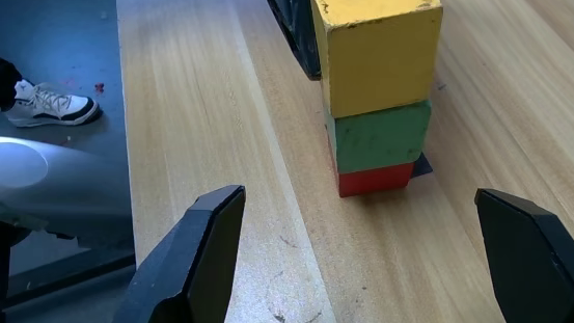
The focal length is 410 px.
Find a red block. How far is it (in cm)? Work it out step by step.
Location: (374, 181)
Edge pixels: (339, 186), (410, 175)
Span in the image = sqrt((410 - 339)**2 + (186 - 175)**2) = 72 px
Actual span ~ 3.9 cm
Distance from the camera = focal length * actual span / span in the image = 410 * 3.9 / 72 = 22.2 cm
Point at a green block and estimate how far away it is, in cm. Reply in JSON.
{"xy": [379, 136], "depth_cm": 17.4}
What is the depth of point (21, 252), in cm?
102.0
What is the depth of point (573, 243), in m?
0.09
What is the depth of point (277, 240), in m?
0.22
